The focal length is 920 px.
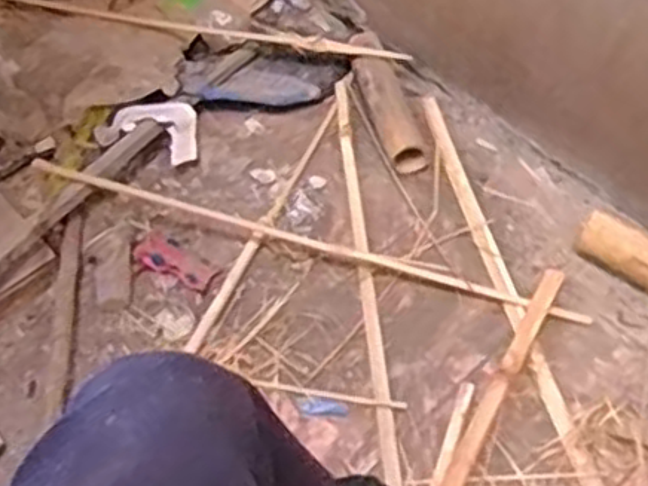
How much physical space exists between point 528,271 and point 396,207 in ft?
0.642

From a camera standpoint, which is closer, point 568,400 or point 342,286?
point 568,400

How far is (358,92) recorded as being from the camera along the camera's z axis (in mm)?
1340

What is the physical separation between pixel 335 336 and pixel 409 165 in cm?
27.9

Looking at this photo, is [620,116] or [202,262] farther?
[202,262]

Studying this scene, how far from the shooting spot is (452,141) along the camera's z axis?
126.9 cm

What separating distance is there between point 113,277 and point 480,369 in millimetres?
480

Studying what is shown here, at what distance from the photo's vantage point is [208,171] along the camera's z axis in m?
1.314

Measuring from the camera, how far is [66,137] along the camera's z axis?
1.321m

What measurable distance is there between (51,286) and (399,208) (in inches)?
18.40

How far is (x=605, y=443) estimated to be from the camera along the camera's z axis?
1022mm

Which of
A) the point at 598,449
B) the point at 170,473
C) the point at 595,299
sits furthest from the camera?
the point at 595,299

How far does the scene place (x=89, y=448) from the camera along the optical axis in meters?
0.507

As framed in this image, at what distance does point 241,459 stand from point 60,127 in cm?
91.7

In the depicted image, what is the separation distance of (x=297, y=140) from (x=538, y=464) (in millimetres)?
559

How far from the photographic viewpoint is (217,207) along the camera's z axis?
4.238ft

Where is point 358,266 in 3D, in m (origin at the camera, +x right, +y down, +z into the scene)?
(0.046, 0.028, 1.192)

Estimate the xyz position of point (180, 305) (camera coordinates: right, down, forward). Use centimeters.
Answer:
(-18.2, 7.7, 118.0)

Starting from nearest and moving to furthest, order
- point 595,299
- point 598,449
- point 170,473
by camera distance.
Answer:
point 170,473
point 598,449
point 595,299

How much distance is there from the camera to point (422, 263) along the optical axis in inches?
47.25

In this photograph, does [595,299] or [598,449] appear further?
[595,299]

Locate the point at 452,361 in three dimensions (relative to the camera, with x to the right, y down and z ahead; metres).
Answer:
(0.155, 0.140, 1.120)

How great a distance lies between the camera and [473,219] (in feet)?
3.970
